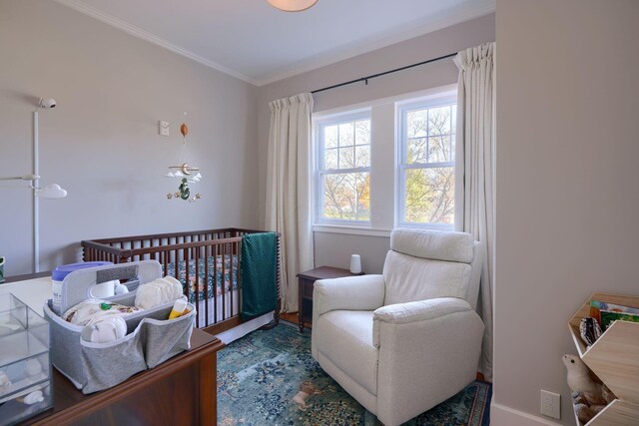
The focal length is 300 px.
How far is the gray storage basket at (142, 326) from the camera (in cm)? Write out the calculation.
Edges: (43, 316), (196, 316)
True span ≈ 32.6 cm
Apparent span = 196 − 43 = 153 px
Depth = focal length × true span / apparent span = 300 × 32.6 / 153 = 63.9 cm
